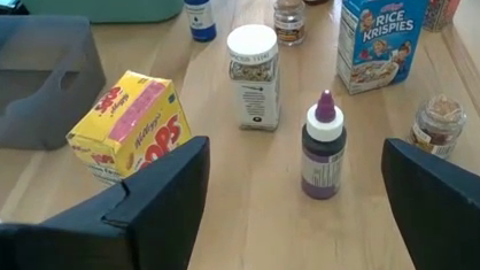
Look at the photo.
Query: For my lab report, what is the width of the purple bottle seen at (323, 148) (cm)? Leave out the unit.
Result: 3
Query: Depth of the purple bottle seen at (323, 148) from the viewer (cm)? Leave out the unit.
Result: 29
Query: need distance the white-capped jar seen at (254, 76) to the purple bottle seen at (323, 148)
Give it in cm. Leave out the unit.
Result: 10
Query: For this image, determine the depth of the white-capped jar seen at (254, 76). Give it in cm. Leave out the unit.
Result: 34
